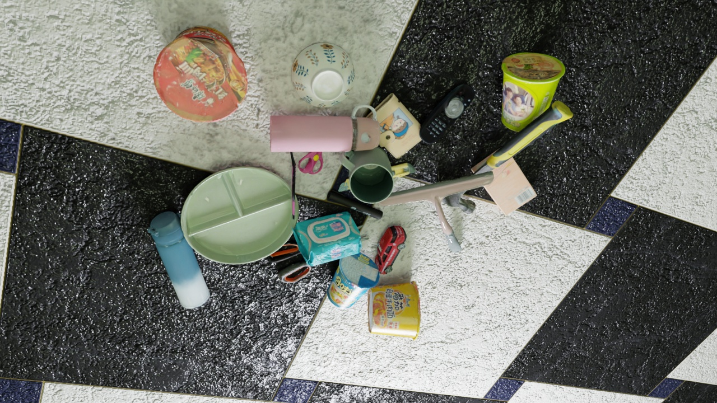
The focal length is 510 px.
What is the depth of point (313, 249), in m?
1.115
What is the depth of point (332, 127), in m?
0.900
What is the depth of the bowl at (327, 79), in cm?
89.6
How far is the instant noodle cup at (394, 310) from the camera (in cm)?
121.4
